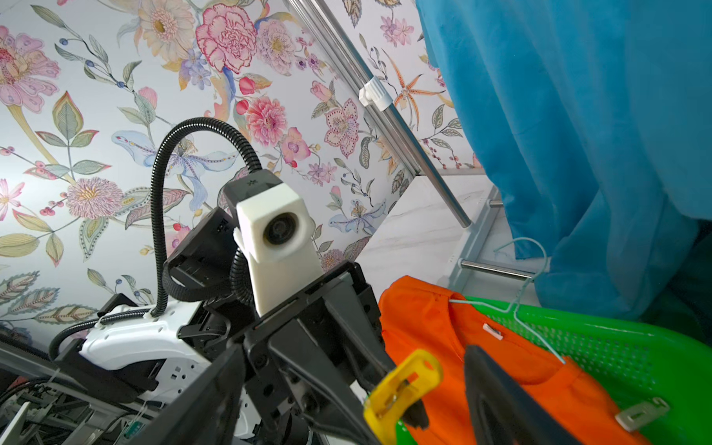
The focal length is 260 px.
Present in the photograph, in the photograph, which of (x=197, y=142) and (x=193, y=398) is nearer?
(x=193, y=398)

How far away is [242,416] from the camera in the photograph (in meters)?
0.49

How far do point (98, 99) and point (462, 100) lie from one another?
77.9 cm

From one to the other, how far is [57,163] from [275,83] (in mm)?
532

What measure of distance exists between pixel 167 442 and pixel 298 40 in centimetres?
91.2

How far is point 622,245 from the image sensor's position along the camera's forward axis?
0.24 meters

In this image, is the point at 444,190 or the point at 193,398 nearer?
the point at 193,398

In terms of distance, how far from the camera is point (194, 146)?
0.68m

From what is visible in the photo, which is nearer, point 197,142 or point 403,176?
point 197,142

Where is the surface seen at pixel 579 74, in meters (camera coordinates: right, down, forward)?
(0.155, -0.096, 0.180)

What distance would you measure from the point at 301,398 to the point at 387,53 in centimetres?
75.7

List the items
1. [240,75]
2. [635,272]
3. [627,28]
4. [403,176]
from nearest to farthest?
[627,28], [635,272], [240,75], [403,176]

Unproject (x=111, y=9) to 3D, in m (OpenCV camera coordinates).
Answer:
(-0.553, -0.447, 0.567)

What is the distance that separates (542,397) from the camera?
32.5 centimetres

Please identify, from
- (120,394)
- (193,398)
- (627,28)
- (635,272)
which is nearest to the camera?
(193,398)

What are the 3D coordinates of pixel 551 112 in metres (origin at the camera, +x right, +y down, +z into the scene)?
(0.232, -0.122, 0.310)

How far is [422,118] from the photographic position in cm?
79.8

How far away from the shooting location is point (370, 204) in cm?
97.1

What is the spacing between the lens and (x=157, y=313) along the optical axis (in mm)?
274

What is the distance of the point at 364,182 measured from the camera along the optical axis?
94.4cm

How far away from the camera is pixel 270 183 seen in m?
0.14

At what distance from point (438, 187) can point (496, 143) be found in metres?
0.12

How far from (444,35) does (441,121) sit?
1.334ft
